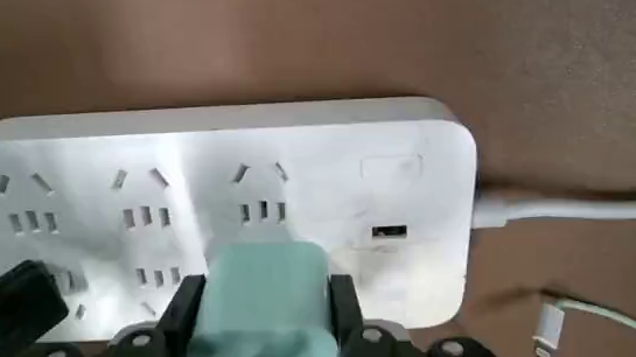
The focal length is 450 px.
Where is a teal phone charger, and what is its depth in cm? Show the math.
Position in the image: (263, 292)
Endpoints: (195, 324), (329, 320)
Apparent span = sqrt((329 - 195)^2 + (324 - 320)^2) = 134 px
Real span: about 3.7 cm
Depth = focal length * real span / apparent span = 450 * 3.7 / 134 = 12.4 cm
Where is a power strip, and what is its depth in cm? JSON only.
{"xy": [330, 156], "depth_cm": 14.9}
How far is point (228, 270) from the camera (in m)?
0.14
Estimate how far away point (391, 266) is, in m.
0.17
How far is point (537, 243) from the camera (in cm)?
19.6
